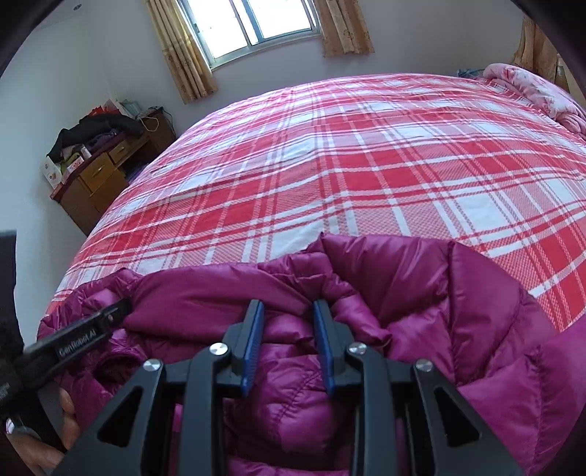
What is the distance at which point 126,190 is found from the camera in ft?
1.543

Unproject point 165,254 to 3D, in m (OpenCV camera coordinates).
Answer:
(-0.125, 0.004, 0.211)

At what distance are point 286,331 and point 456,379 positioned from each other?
87mm

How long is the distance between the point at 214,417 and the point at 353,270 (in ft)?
0.307

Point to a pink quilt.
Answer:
(538, 90)

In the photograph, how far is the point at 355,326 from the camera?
0.096 meters

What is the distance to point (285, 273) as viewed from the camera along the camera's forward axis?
12.7 cm

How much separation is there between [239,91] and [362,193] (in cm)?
189.4

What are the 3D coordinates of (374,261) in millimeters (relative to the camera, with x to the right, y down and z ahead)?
(45, 5, 110)

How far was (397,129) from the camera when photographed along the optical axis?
10.00 inches

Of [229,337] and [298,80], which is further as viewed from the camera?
[298,80]

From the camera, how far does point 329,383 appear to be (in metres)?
0.069

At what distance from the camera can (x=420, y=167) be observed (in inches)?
7.30

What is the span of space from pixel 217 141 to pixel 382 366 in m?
0.502

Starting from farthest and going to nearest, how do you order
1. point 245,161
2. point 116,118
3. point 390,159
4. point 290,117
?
point 116,118, point 290,117, point 245,161, point 390,159

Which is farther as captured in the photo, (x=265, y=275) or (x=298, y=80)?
(x=298, y=80)

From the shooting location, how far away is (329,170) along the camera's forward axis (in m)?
0.218

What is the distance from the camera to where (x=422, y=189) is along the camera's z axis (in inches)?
6.50
